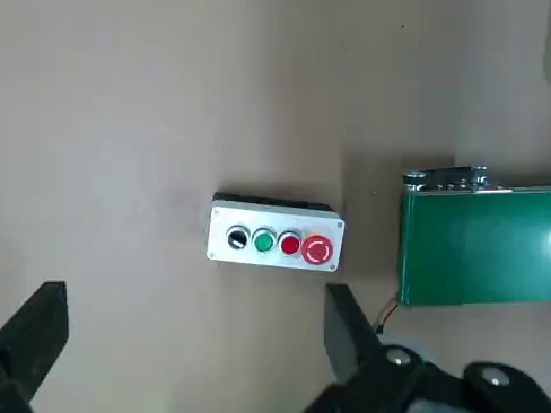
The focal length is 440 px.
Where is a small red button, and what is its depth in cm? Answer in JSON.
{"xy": [316, 249], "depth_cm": 54.1}
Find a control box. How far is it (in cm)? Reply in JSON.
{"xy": [251, 229], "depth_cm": 55.4}
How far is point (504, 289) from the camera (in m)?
0.575
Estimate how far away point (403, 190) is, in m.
0.568
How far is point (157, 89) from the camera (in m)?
0.591
